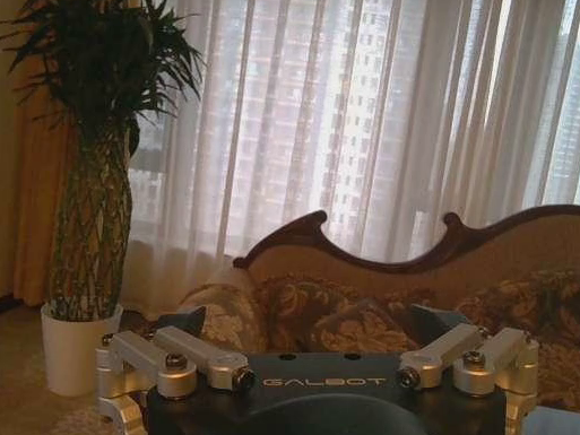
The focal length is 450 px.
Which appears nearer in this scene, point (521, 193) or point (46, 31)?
point (46, 31)

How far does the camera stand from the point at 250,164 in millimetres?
2526

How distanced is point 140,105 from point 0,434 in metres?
1.336

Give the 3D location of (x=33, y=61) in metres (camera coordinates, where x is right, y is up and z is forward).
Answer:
(-1.370, 0.834, 2.335)

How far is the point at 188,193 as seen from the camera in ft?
8.508

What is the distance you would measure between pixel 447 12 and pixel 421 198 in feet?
3.273

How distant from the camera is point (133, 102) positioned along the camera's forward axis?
1.812 m

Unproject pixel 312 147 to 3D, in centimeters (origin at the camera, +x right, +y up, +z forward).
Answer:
(12.5, 39.3, 248.7)

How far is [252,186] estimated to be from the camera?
8.339 feet

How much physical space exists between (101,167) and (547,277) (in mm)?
1791

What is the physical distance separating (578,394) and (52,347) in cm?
192.7

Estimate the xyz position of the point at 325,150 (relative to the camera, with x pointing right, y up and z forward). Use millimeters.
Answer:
(194, 374, 2485)

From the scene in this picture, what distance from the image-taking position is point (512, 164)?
2447mm

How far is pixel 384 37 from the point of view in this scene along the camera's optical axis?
2.386 metres

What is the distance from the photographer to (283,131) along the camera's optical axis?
2487mm

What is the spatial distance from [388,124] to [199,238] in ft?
4.114

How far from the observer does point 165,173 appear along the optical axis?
8.503 feet

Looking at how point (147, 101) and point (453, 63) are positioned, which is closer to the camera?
point (147, 101)

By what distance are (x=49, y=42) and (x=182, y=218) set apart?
46.67 inches

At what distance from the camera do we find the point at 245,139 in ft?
8.234
